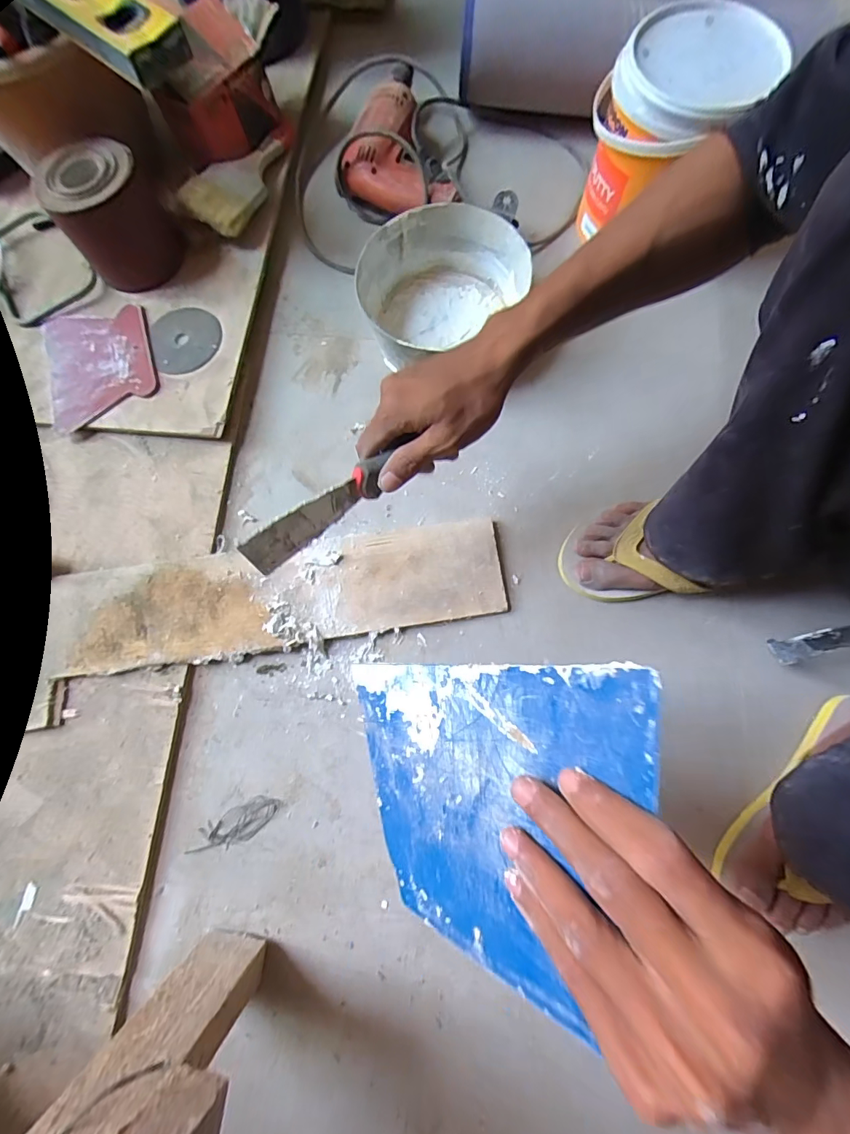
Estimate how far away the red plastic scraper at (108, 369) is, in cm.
54.6
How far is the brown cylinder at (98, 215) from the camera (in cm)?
52.9
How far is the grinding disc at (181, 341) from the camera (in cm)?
54.8
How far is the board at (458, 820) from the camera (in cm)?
23.5
